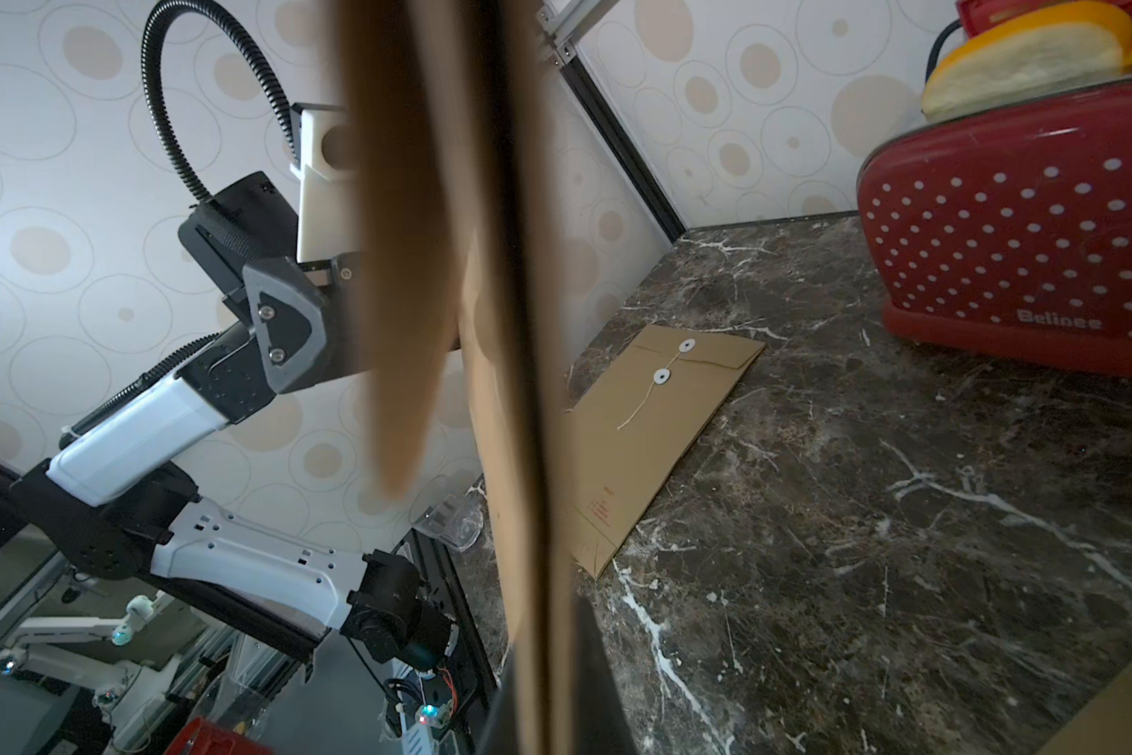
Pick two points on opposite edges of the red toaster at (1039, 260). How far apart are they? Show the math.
Actual size ≈ 18.4 cm
Edge pixels: (1039, 99), (1039, 363)
Apparent size = 363 − 99 = 264 px
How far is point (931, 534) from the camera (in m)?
0.34
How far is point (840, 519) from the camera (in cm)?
38.5
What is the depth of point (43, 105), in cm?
58.8
